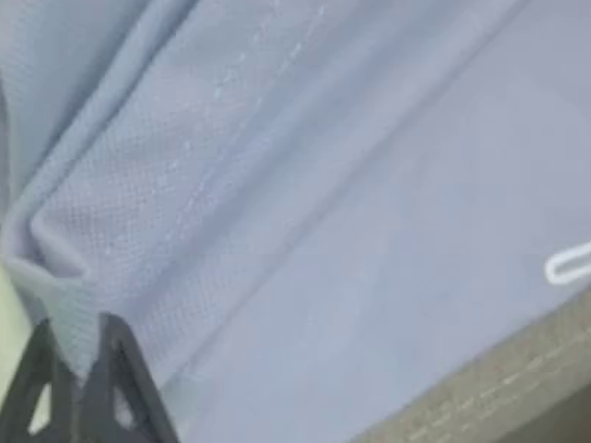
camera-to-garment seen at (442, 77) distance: 6.2 inches
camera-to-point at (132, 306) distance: 4.9 inches
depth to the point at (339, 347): 6.1 inches
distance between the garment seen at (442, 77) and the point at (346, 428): 2.9 inches
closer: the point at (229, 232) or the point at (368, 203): the point at (229, 232)
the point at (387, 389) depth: 6.4 inches
